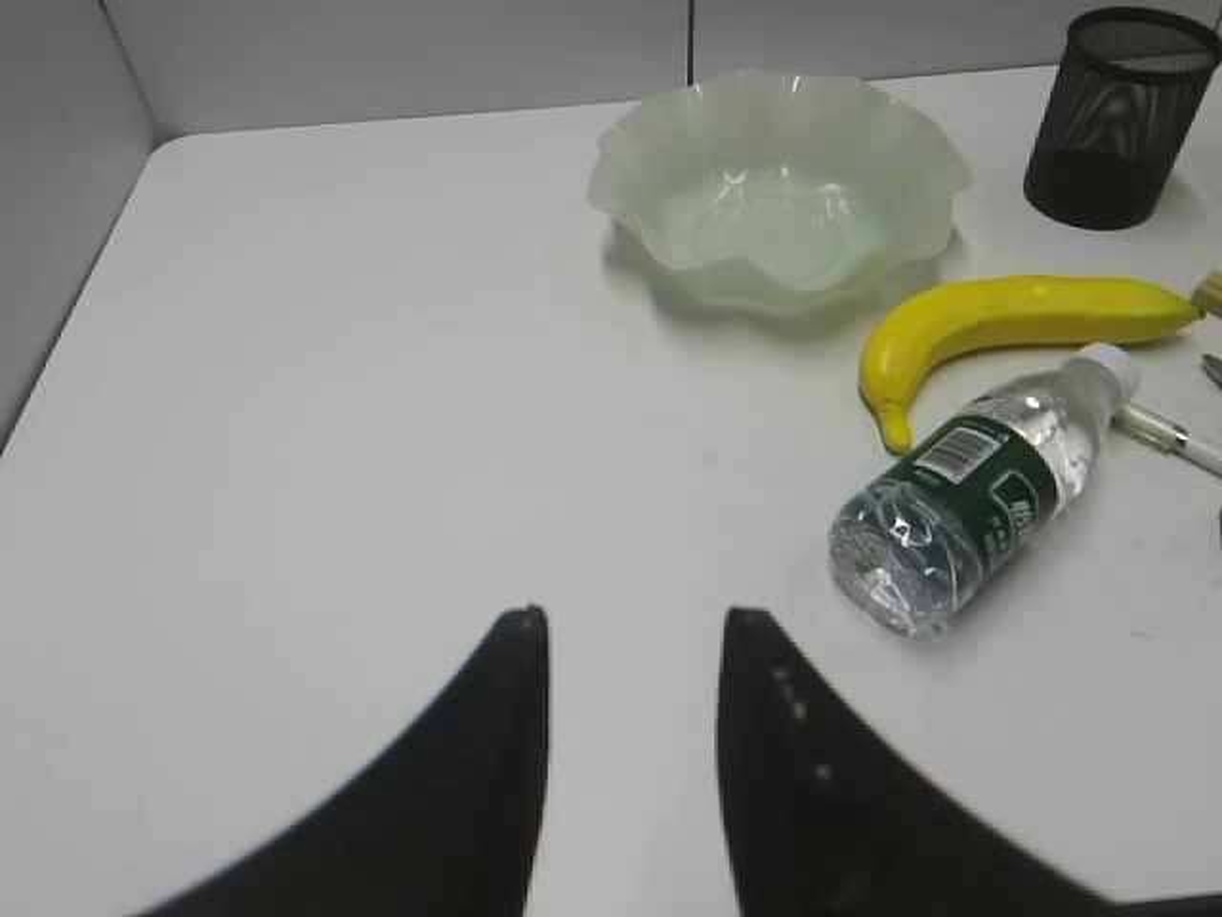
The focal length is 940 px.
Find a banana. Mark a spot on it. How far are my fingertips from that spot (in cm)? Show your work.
Where the fingertips would meet: pixel (633, 700), depth ≈ 12.0 cm
Banana: pixel (951, 319), depth ≈ 48.5 cm
Ahead = object depth - fingertip depth = 48.5 - 12.0 = 36.5 cm
Right of the fingertips ≈ 17.2 cm
Down from the fingertips ≈ -8.8 cm
Distance = √(ahead² + right² + down²) = √(36.5² + 17.2² + (-8.8)²) = 41.3 cm
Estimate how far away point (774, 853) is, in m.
0.087
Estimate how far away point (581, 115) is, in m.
0.697
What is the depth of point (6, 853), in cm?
35.1
